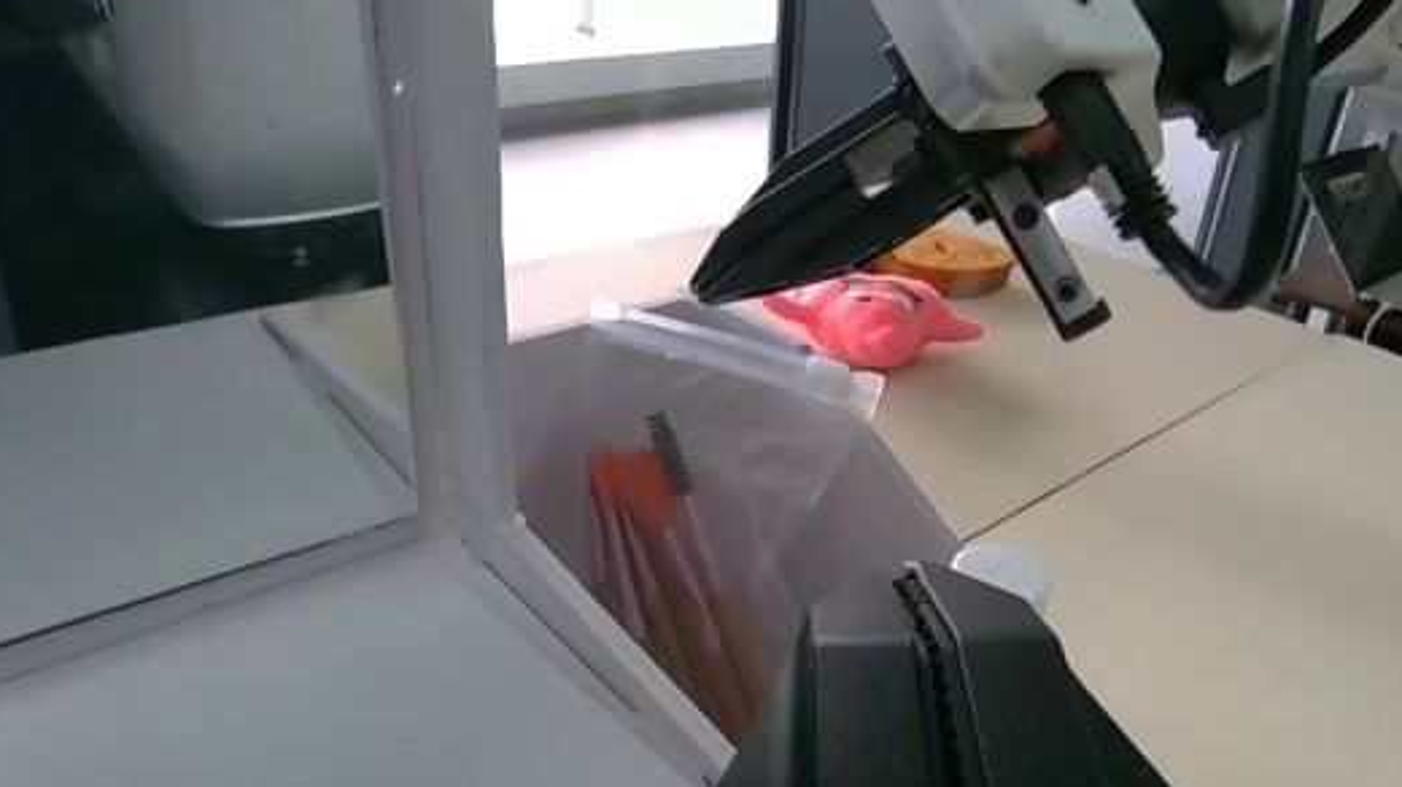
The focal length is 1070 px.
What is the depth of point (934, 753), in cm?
6.7
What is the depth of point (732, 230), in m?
0.289
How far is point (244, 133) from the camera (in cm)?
16.8
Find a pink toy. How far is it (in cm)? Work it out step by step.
Location: (874, 322)
Endpoints: (794, 322), (971, 322)
Size in pixels = 971 - 794 = 177 px
Real size ~ 10.3 cm
Depth = focal length * real size / size in pixels = 1070 * 10.3 / 177 = 62.3 cm
